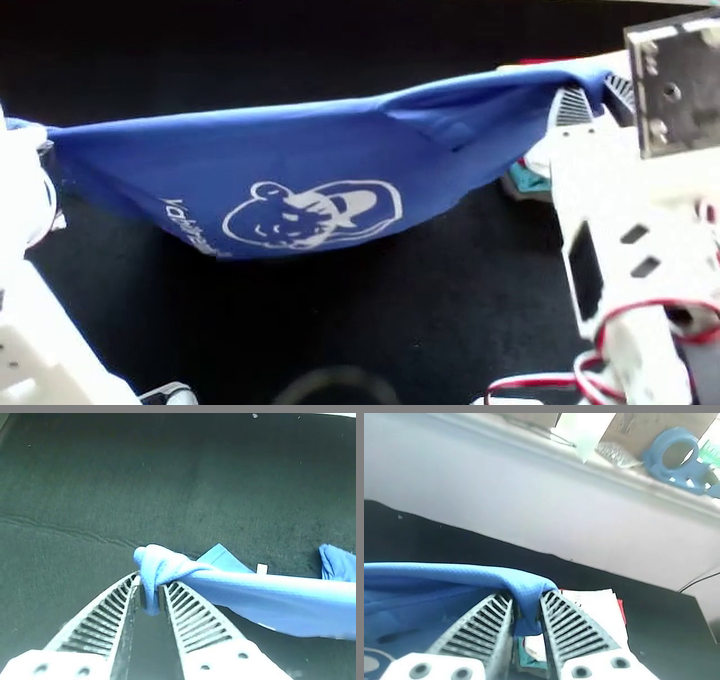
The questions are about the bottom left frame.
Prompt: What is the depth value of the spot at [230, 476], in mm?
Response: Depth: 410 millimeters.

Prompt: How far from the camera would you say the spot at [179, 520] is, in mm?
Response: 389 millimeters, roughly.

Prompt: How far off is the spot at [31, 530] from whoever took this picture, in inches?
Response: Depth: 16.7 inches.

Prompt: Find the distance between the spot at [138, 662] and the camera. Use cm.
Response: It's roughly 32.7 centimeters from the lens.

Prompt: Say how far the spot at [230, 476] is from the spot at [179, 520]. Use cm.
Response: Somewhere around 11.4 centimeters.

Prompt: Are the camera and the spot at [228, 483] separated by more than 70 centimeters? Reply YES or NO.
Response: NO

